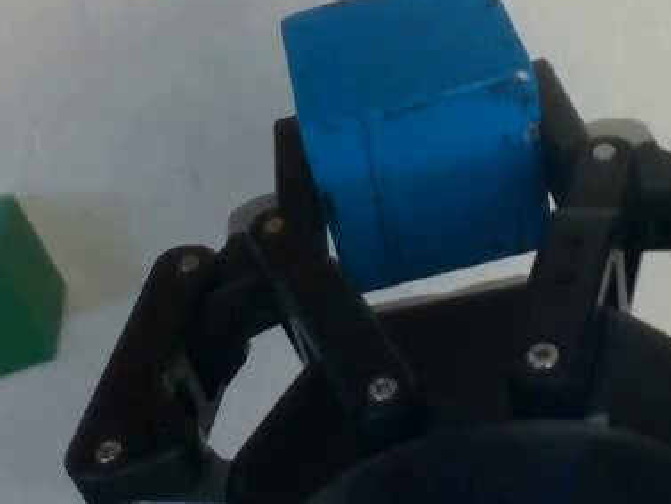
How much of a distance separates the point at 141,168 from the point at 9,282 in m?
0.071

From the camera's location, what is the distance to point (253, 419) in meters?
0.516

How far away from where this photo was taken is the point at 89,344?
477 millimetres

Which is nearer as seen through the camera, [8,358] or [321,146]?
[321,146]

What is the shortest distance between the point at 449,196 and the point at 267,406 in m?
0.329

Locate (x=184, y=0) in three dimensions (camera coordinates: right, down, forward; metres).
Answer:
(-0.055, -0.091, 0.392)

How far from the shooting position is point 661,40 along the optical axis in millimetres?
427

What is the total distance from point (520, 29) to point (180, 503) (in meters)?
0.305

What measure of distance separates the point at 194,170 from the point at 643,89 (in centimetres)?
18.0

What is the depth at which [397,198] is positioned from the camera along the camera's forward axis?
0.648 feet

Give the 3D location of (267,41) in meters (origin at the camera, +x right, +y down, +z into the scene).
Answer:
(-0.025, -0.078, 0.406)

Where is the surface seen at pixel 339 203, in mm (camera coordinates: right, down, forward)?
(1, -9, 197)

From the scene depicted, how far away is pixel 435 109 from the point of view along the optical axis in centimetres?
18.9

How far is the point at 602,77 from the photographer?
1.420ft

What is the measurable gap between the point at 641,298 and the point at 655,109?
0.099 metres

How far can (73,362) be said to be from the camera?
48.2 cm

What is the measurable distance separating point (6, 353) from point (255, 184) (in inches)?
4.69

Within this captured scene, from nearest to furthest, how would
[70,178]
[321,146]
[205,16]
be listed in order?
[321,146] → [205,16] → [70,178]

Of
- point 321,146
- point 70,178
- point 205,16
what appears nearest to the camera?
point 321,146

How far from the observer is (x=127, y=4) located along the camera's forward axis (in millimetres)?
390

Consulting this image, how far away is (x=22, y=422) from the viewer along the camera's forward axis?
49.8 centimetres

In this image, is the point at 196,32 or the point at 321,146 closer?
the point at 321,146

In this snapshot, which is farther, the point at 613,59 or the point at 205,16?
the point at 613,59
